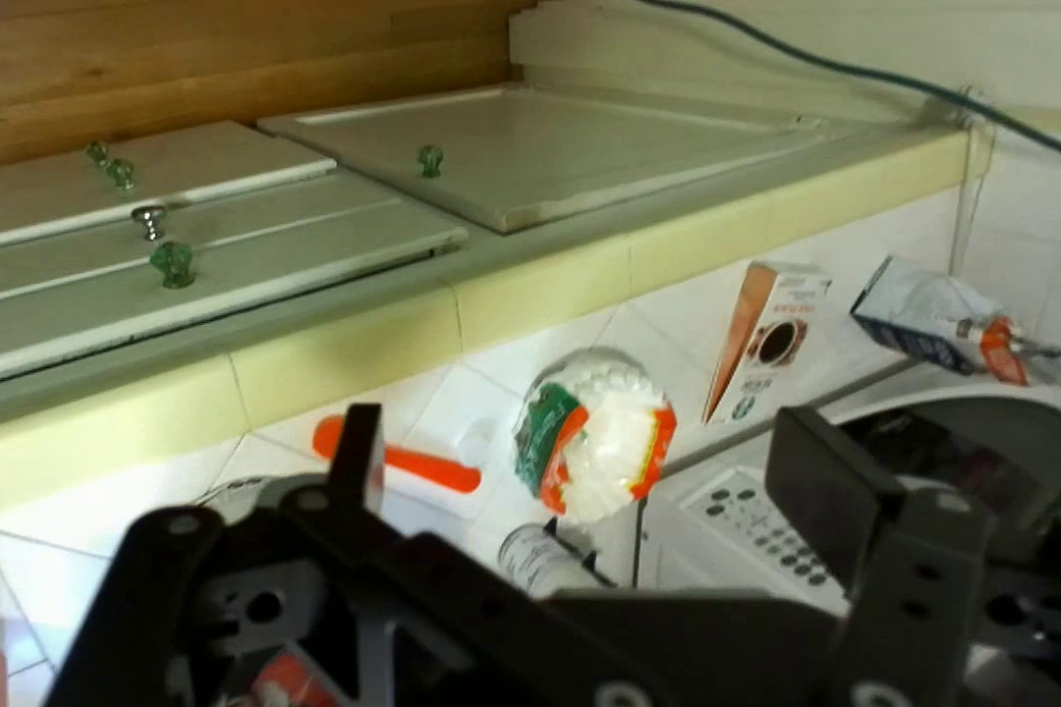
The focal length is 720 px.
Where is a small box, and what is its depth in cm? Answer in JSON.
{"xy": [783, 291], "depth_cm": 65.5}
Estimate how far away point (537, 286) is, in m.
0.516
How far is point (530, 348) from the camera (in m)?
0.541
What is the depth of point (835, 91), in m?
0.831
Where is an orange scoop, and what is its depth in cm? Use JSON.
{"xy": [429, 467], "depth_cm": 53.2}
